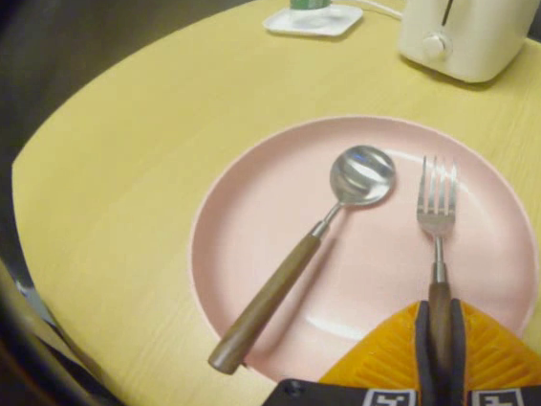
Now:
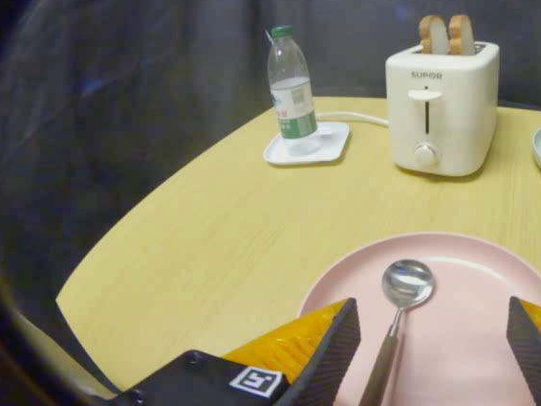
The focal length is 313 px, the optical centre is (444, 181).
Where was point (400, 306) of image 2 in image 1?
[342, 201]
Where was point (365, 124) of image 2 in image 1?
[381, 15]
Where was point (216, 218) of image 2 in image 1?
[188, 80]
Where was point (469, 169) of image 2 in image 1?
[478, 78]
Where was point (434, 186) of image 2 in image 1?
[433, 83]
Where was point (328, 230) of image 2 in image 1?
[296, 105]
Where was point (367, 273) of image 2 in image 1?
[321, 150]
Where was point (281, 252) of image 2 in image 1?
[236, 119]
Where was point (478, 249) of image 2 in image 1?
[459, 159]
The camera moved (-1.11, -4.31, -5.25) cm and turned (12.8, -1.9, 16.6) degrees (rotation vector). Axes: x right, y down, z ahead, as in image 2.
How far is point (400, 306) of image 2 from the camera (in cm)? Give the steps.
Match in image 1: (342, 201)
Lens distortion: too large to triangulate
Estimated depth: about 24.0 cm
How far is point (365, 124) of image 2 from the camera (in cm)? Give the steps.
Match in image 1: (381, 15)
Lens distortion: too large to triangulate
Estimated depth: about 55.7 cm
